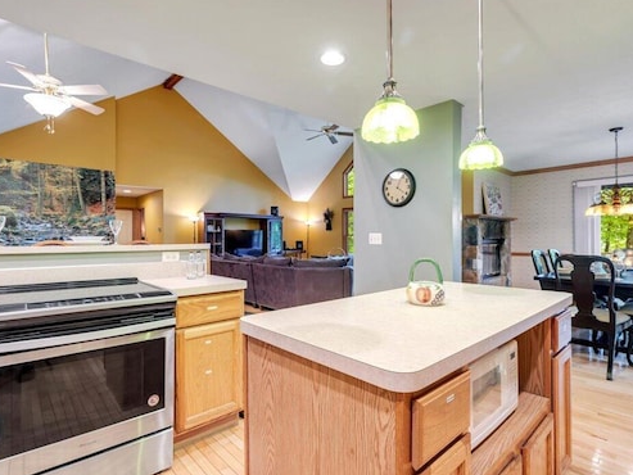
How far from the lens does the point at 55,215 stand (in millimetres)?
7112

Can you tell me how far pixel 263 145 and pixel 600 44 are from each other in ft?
25.7

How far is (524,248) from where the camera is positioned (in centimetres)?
649

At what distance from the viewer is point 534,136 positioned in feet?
14.9

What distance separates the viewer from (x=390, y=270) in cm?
357

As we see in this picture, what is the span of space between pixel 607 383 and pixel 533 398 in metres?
2.01

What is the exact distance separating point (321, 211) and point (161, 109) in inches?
213

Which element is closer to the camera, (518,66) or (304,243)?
(518,66)

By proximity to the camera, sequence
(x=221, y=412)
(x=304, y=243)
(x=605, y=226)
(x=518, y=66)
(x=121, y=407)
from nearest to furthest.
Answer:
(x=121, y=407), (x=221, y=412), (x=518, y=66), (x=605, y=226), (x=304, y=243)

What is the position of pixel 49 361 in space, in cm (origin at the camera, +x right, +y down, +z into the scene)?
(-116, 54, 150)

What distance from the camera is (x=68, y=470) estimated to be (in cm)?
155

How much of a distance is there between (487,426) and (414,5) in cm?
196

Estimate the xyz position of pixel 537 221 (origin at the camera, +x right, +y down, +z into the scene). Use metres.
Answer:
(3.96, -0.29, 6.32)

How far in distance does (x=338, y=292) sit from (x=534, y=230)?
12.8 feet

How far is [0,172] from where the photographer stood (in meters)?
6.48

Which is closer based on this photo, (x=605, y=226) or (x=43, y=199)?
(x=605, y=226)

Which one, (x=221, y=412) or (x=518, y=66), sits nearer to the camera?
(x=221, y=412)

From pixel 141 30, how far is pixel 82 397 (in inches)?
79.0

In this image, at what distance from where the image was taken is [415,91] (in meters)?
2.95

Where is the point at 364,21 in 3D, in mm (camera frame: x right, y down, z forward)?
(266, -1214, 1956)

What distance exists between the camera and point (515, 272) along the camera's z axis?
6549 millimetres

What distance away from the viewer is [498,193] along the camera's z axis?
6.23m

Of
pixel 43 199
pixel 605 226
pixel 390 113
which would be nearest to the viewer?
pixel 390 113
